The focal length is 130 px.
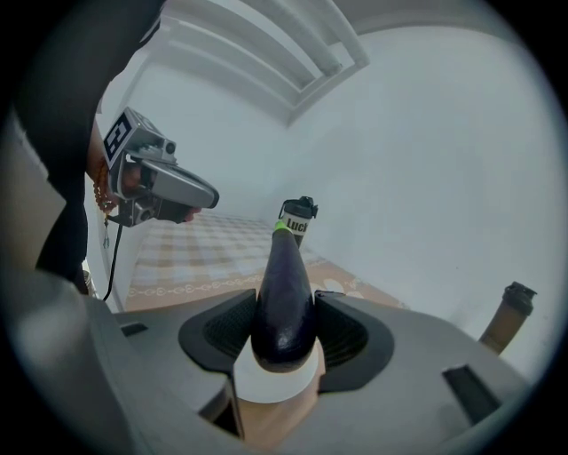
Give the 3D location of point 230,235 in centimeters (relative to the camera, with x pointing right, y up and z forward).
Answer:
(-21.5, -4.2, 50.9)

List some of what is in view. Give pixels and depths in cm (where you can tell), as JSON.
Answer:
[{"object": "plate", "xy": [274, 380]}, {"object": "eggplant", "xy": [282, 292], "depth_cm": 9.5}]

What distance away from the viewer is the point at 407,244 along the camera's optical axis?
352 mm

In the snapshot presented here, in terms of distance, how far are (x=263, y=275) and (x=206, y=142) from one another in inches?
28.78

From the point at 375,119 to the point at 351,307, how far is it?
2.364 ft

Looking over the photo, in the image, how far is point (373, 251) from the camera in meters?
0.43

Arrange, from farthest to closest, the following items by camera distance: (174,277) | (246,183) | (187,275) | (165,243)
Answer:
(246,183)
(165,243)
(187,275)
(174,277)

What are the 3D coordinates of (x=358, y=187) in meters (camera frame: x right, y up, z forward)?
(0.300, 0.151, 0.490)

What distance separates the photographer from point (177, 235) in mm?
371

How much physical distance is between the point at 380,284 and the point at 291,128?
1.01m

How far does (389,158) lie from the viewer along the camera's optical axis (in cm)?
40.4

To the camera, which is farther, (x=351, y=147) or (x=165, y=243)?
(x=351, y=147)

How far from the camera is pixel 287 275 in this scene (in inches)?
4.20

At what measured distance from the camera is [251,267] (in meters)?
0.35

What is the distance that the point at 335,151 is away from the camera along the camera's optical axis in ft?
1.87

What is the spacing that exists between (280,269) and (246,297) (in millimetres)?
36

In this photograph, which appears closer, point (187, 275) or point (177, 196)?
point (177, 196)

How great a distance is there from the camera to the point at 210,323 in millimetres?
54
